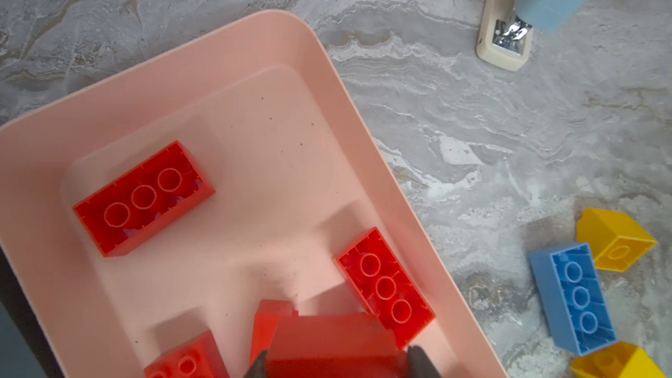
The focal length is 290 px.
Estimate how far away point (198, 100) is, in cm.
19.8
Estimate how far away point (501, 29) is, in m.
0.230
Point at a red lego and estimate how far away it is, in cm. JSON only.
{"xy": [162, 188], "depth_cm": 16.4}
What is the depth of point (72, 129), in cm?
16.4
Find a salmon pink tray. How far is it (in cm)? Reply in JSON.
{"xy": [243, 94], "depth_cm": 20.3}
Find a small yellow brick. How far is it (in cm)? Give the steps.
Pixel: (619, 241)
Edge pixels: (592, 254), (630, 217)
Size in pixels = sqrt((630 - 592)^2 + (254 - 217)^2) = 53 px
Physical size ≈ 4.0 cm
Depth = focal length * physical size / size in pixels = 290 * 4.0 / 53 = 21.9 cm
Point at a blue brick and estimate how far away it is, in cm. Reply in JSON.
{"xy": [575, 306], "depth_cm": 19.9}
